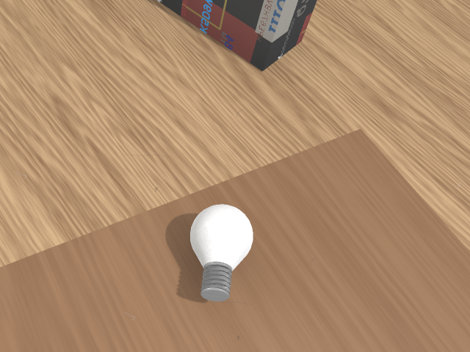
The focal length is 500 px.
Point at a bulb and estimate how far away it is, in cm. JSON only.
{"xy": [220, 247], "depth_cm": 23.3}
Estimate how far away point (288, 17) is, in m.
0.331
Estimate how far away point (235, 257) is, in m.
0.236
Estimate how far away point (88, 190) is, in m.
0.268
